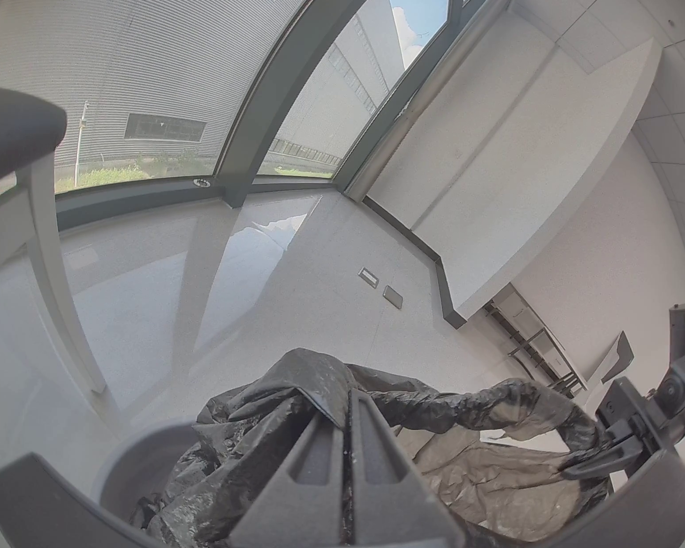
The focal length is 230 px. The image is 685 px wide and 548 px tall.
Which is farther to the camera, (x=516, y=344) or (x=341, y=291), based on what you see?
(x=516, y=344)

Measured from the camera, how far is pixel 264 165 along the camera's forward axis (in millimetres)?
1150

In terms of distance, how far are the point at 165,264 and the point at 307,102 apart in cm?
106.9

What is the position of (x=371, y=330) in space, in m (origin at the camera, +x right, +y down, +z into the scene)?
(0.111, 0.221, 0.869)

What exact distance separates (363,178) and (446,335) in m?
1.57

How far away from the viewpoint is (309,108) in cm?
108.6

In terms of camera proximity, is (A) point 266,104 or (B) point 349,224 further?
(B) point 349,224

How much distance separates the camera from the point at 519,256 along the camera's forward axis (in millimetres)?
1129

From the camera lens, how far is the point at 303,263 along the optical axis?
932 millimetres

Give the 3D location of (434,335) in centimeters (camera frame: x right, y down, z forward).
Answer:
(49.7, 32.9, 115.7)

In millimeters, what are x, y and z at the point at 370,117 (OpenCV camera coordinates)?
(251, -1410, 1802)

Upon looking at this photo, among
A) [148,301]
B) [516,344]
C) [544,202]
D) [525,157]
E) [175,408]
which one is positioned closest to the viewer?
[175,408]

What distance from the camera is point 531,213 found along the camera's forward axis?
118.9 cm

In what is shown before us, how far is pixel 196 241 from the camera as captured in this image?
0.66m

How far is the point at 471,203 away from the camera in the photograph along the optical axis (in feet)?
6.80

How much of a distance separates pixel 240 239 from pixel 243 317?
1.139 feet

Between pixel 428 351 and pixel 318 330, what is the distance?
0.59 m

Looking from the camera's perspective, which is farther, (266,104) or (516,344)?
(516,344)

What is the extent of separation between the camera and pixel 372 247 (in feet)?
5.11

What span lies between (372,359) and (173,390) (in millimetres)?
593

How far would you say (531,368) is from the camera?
1944mm

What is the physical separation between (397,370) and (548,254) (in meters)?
2.40

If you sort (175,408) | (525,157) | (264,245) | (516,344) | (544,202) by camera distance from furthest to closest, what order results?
(516,344), (525,157), (544,202), (264,245), (175,408)
